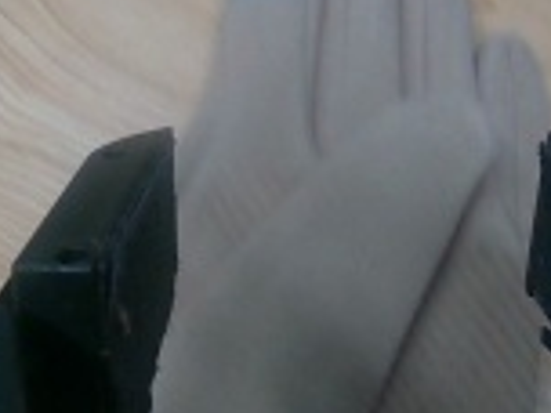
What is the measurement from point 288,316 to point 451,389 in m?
0.033

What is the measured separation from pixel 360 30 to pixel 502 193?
0.172ft

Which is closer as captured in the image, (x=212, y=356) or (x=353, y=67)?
(x=212, y=356)

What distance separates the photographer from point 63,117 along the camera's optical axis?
18.7cm

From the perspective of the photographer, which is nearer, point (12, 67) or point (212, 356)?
point (212, 356)

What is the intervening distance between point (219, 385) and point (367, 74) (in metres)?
0.085

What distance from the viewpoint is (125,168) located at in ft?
0.301

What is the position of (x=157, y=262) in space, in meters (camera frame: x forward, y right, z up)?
(0.092, -0.014, -0.006)

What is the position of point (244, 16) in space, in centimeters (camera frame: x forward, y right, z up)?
(19.1, -0.7, 4.7)

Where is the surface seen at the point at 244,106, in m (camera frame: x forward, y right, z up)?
(0.175, -0.007, 0.022)

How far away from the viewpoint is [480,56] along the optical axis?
0.631 feet

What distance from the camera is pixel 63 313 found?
0.238 ft

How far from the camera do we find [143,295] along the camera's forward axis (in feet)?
0.282

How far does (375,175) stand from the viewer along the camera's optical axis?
157mm

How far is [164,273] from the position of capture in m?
0.096

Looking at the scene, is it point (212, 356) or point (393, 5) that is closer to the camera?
point (212, 356)

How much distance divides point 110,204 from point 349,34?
0.377 feet

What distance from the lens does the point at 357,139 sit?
6.36 inches

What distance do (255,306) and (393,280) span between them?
29mm

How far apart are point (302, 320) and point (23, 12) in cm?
12.2

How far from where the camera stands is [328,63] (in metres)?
0.180
